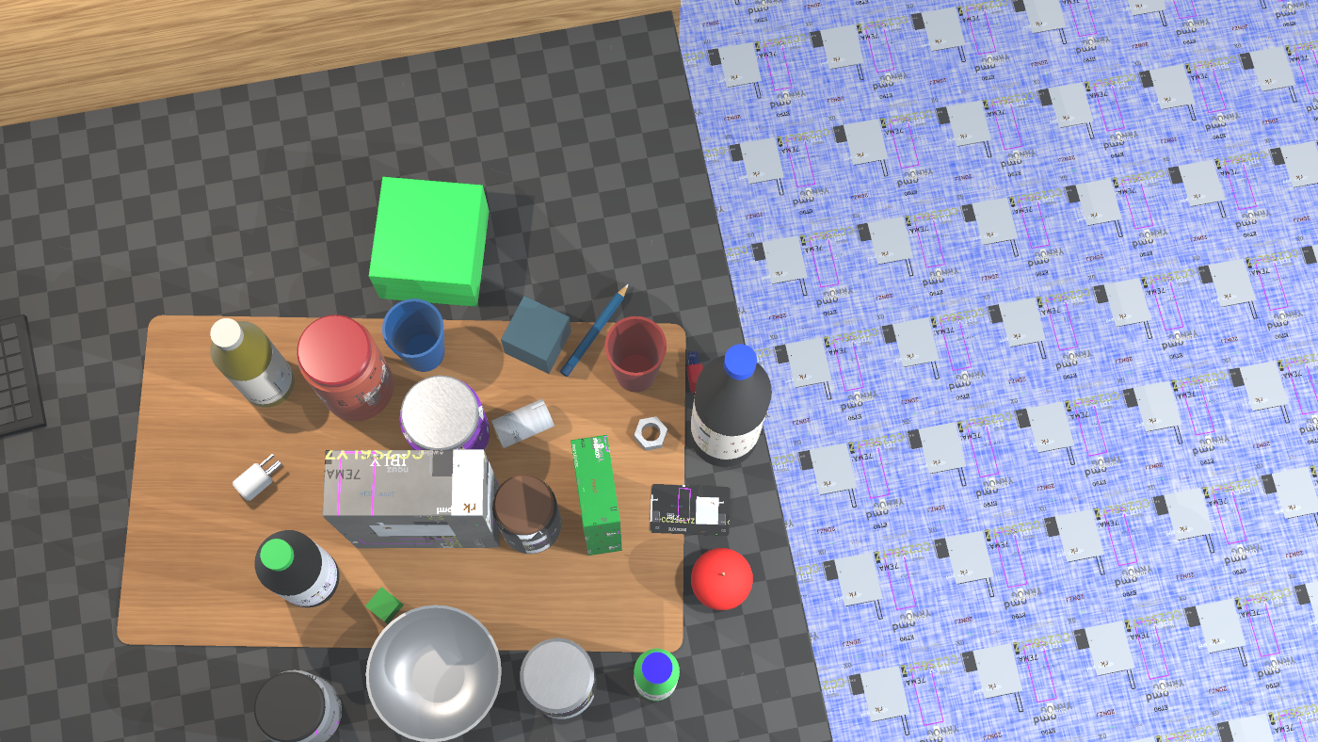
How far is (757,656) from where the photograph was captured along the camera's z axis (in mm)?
1705

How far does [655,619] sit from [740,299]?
35.19 inches

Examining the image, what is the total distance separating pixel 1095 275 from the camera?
8.298 ft

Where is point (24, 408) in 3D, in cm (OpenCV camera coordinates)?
(-69.4, 4.1, 174.9)

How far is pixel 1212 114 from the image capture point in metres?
2.605

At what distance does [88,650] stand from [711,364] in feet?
2.406

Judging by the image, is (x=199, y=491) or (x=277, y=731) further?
(x=199, y=491)

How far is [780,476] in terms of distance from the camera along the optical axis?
2.437 metres

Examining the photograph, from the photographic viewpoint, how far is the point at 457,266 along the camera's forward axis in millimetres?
1732

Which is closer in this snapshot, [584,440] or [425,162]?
[584,440]

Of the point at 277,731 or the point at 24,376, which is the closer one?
the point at 277,731

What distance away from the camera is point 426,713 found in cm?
167.6

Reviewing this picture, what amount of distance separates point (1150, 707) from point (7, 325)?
1.652 metres

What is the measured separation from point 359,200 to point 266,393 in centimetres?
26.1

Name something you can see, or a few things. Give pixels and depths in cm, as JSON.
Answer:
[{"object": "bottle", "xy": [730, 407], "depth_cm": 155.4}, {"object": "box", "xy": [597, 494], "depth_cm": 156.1}]

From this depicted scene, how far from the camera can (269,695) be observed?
1.596m

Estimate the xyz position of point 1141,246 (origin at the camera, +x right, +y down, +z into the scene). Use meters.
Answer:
(0.768, -0.198, 2.543)

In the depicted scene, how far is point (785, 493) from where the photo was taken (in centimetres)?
243.0
